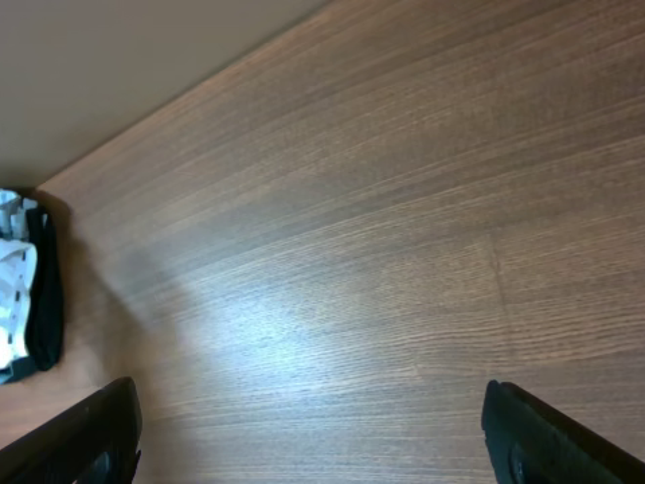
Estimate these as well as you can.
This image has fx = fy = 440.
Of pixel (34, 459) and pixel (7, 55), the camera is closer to pixel (34, 459).
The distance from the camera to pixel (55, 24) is 41.5 cm.
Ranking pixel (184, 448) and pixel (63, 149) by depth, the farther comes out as pixel (63, 149).
